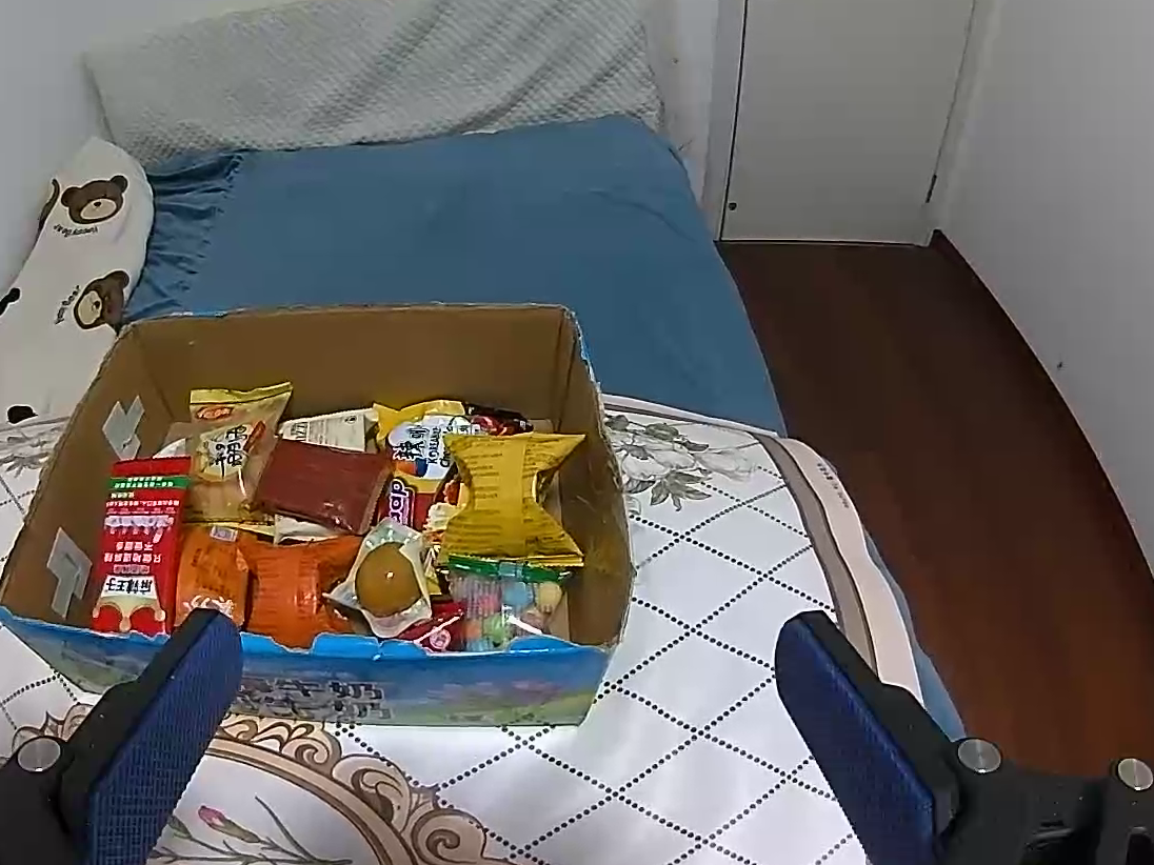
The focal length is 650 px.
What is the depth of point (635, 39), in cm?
137.9
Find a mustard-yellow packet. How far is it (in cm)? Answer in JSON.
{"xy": [501, 520], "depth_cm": 36.5}
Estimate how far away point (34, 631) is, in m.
0.268
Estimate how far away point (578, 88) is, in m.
1.469
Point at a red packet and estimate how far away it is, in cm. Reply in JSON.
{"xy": [144, 491], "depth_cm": 36.5}
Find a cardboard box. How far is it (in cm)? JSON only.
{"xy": [343, 358], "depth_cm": 46.2}
